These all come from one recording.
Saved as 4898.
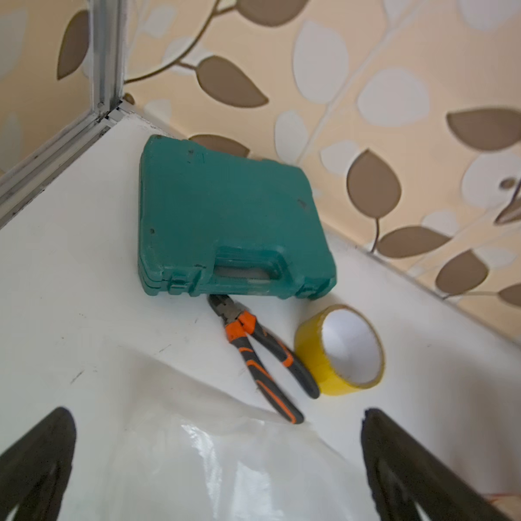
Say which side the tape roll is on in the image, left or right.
right
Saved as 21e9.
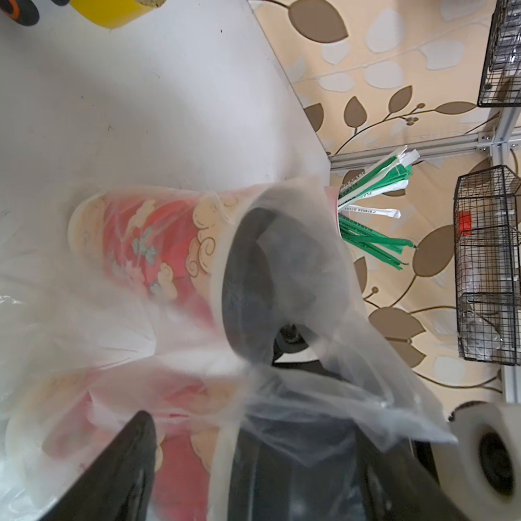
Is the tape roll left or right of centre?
left
